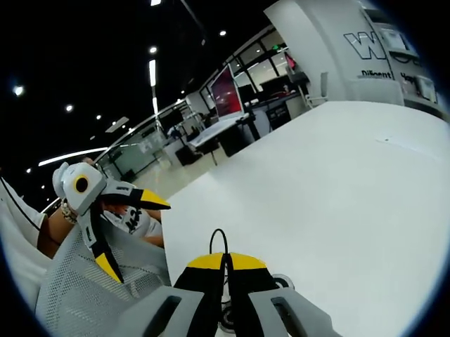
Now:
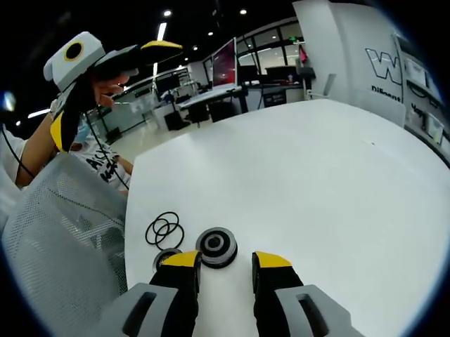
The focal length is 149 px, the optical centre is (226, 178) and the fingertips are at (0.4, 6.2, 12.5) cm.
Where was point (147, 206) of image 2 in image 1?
[184, 252]
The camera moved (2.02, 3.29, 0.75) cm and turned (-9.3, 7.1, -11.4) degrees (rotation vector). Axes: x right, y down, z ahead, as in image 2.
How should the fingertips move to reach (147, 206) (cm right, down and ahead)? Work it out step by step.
In image 1: (184, 252)
Lens distortion: too large to triangulate
Estimated depth ≈ 23.1 cm
Right of the camera ≈ -13.9 cm
Down from the camera ≈ 4.7 cm
Offset = (right, down, depth) - fingertips = (-13.9, 4.7, 23.1) - (0.4, 6.2, 12.5) = (-14.3, -1.5, 10.6) cm
Would the fingertips close on that exact spot? no
